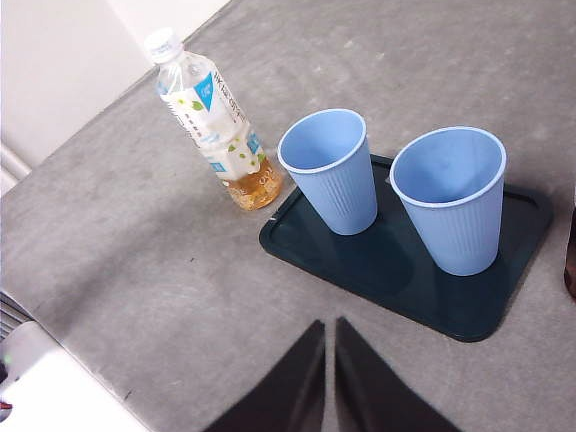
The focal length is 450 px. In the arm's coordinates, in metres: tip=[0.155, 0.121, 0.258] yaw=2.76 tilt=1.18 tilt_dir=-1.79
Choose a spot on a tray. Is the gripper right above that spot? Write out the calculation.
Tray: at (383, 264)
Where the gripper would land: below the image
Gap right in the image ≈ -0.031 m
Gap up in the image ≈ 0.209 m
Image right, in the arm's axes = (cos(yaw), sin(yaw)) = (cos(2.76), sin(2.76)) = (-0.928, 0.372)
Image up, in the arm's axes = (-sin(yaw), cos(yaw)) = (-0.372, -0.928)
Move = gap right · image right + gap up · image up = -0.031 · (-0.928, 0.372) + 0.209 · (-0.372, -0.928) = (-0.049, -0.205) m
Goal = tip + move = (0.155, 0.121) + (-0.049, -0.205) = (0.106, -0.084) m
Distance to move = √((-0.049)² + (-0.205)²) = 0.211 m
Lined up (within 0.02 m)? 0.211 ≥ 0.02, so no
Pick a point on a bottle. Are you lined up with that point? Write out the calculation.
Bottle: at (194, 91)
Where the gripper would land: below the image
Gap right in the image ≈ -0.155 m
Gap up in the image ≈ 0.317 m
Image right, in the arm's axes = (cos(yaw), sin(yaw)) = (cos(2.76), sin(2.76)) = (-0.928, 0.372)
Image up, in the arm's axes = (-sin(yaw), cos(yaw)) = (-0.372, -0.928)
Move = gap right · image right + gap up · image up = -0.155 · (-0.928, 0.372) + 0.317 · (-0.372, -0.928) = (0.026, -0.352) m
Goal = tip + move = (0.155, 0.121) + (0.026, -0.352) = (0.181, -0.231) m
Distance to move = √(0.026² + (-0.352)²) = 0.353 m
Lined up (within 0.02 m)? 0.353 ≥ 0.02, so no
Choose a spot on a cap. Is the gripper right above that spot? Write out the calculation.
Cap: at (163, 44)
Where the gripper would land: below the image
Gap right in the image ≈ -0.161 m
Gap up in the image ≈ 0.330 m
Image right, in the arm's axes = (cos(yaw), sin(yaw)) = (cos(2.76), sin(2.76)) = (-0.928, 0.372)
Image up, in the arm's axes = (-sin(yaw), cos(yaw)) = (-0.372, -0.928)
Move = gap right · image right + gap up · image up = -0.161 · (-0.928, 0.372) + 0.330 · (-0.372, -0.928) = (0.027, -0.366) m
Goal = tip + move = (0.155, 0.121) + (0.027, -0.366) = (0.182, -0.245) m
Distance to move = √(0.027² + (-0.366)²) = 0.367 m
Lined up (within 0.02 m)? 0.367 ≥ 0.02, so no
